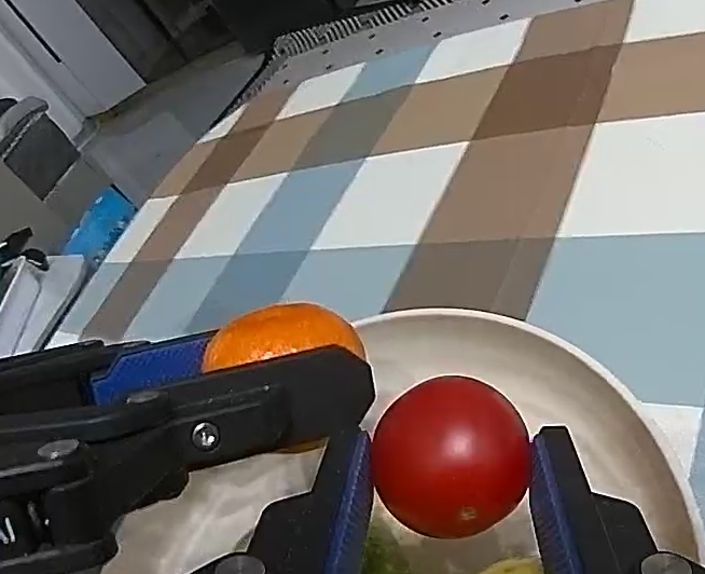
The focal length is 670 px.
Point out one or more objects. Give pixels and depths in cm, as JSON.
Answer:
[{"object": "small round red tomato", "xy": [451, 473], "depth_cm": 11.4}, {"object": "plate", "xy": [645, 424], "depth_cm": 13.5}]

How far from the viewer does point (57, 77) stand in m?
3.248

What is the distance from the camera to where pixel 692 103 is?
0.233 metres

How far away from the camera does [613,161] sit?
0.784 feet

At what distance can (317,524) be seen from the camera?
94 millimetres

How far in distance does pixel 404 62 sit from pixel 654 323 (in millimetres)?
283

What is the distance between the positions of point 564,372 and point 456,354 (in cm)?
3.9

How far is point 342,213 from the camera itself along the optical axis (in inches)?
12.99

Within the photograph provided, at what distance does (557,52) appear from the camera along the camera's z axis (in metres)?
0.317

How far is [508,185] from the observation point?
266 mm

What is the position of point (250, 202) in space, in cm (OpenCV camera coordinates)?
(-6.3, -5.1, 40.1)

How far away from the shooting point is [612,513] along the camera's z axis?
0.292 feet

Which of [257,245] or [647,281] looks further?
[257,245]

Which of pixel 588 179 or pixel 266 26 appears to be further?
pixel 266 26

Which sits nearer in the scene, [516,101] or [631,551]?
[631,551]

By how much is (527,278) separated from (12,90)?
3734 mm

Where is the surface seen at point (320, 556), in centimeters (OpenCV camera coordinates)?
(-0.5, 3.7, 8.7)

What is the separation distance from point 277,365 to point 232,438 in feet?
0.063
